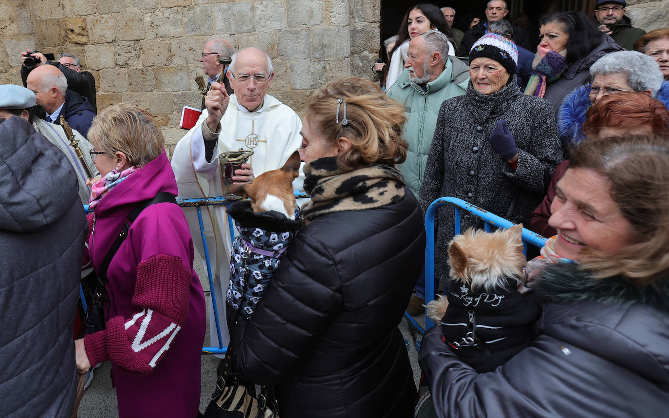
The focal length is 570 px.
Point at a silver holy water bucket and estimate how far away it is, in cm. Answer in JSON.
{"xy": [230, 168], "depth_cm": 224.6}
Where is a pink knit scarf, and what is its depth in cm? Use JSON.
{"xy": [107, 185], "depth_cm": 181.8}
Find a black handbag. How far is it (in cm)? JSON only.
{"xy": [98, 291], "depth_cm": 189.7}
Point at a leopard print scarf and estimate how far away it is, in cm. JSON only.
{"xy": [349, 187], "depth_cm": 148.9}
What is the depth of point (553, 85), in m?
3.122
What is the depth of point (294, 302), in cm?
141.8
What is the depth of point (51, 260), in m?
1.441
